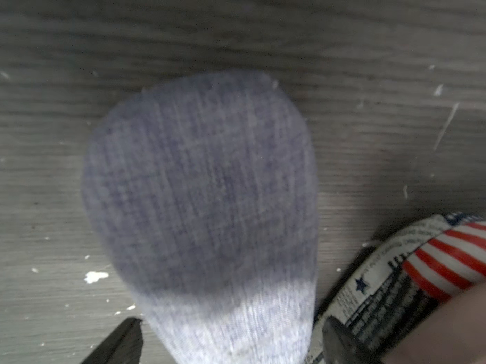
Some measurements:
Compared with the jaws, the flag-and-newsprint case at (427,274) is off to the right.
To be aimed dead at the flag-and-newsprint case at (427,274), I should move in my camera view up.
